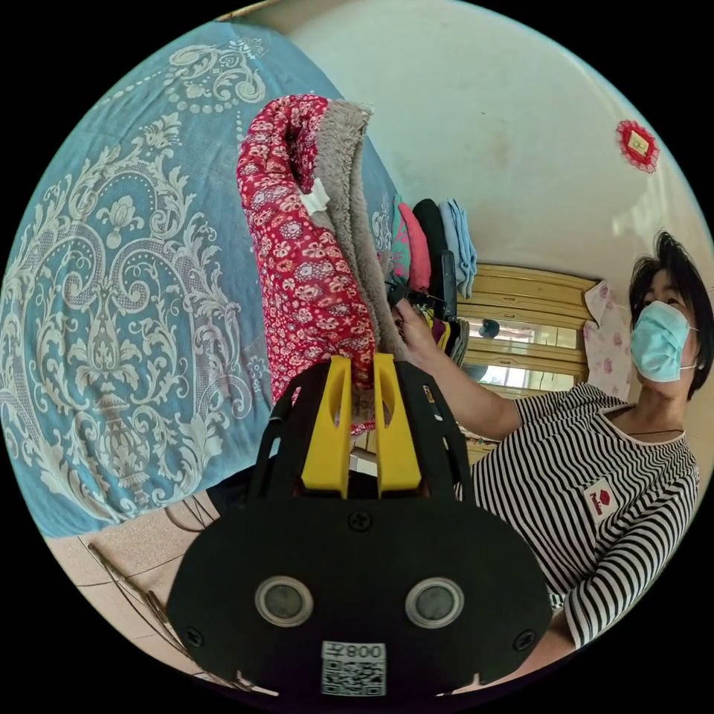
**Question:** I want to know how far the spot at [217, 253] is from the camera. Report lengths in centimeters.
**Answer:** 23.5 cm

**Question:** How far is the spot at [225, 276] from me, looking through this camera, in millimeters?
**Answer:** 258 mm

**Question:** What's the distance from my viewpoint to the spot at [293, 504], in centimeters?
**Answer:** 5.1 cm

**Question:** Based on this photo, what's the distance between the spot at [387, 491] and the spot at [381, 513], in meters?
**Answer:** 0.014 m

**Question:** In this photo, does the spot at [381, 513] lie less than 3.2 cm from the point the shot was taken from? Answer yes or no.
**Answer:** No

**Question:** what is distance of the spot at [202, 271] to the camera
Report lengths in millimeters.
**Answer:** 222 mm

